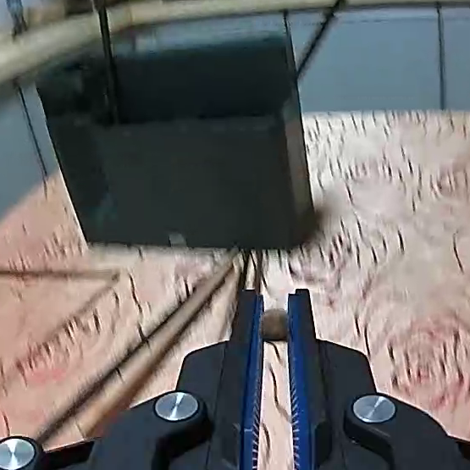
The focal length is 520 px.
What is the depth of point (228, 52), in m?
0.395
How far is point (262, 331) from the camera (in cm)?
10.8
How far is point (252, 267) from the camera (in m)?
0.409
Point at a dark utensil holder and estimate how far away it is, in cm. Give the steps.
Location: (201, 161)
Opposite edges: (166, 49), (185, 246)
Apparent span = √((185 − 166)² + (246 − 49)²) = 198 px
Real span ≈ 16.5 cm
Distance = focal length × real span / apparent span = 520 × 16.5 / 198 = 43.3 cm
